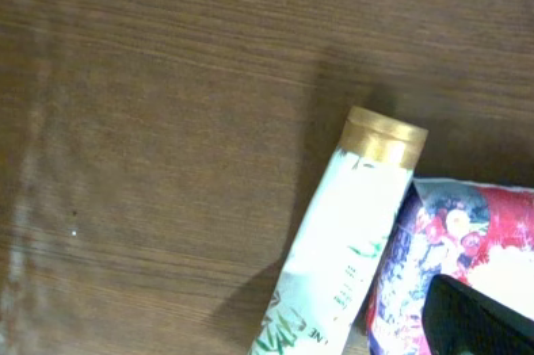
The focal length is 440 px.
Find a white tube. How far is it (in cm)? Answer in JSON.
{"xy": [324, 260], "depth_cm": 28.1}
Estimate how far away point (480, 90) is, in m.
0.290
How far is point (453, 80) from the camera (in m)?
0.291
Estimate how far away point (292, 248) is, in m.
0.309
